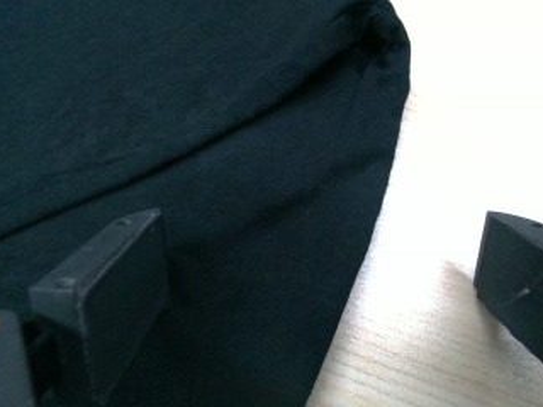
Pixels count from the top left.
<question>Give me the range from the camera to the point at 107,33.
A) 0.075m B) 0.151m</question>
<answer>B) 0.151m</answer>
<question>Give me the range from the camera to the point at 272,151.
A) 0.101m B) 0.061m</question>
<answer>A) 0.101m</answer>
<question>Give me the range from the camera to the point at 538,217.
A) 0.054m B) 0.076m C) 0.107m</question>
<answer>C) 0.107m</answer>
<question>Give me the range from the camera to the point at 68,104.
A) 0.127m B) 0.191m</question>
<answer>A) 0.127m</answer>
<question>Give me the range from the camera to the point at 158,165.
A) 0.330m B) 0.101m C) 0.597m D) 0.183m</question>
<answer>B) 0.101m</answer>
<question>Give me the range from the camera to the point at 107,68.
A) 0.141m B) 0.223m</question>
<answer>A) 0.141m</answer>
